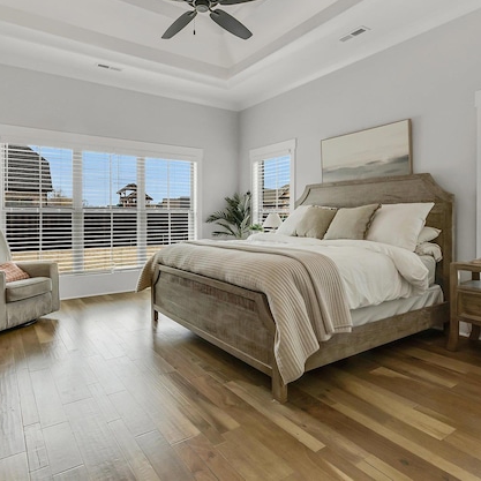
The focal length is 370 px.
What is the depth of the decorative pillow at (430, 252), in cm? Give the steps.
Edges: (416, 245), (442, 256)
Actual span ≈ 25.1 cm
Span in the image = sqrt((442 - 416)^2 + (256 - 245)^2) = 28 px
Distance from the camera = focal length * actual span / span in the image = 370 * 25.1 / 28 = 331.7 cm
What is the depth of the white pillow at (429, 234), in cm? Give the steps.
Edges: (418, 236), (441, 231)
Actual span ≈ 21.0 cm
Span in the image = sqrt((441 - 418)^2 + (236 - 231)^2) = 24 px
Distance from the camera = focal length * actual span / span in the image = 370 * 21.0 / 24 = 323.8 cm
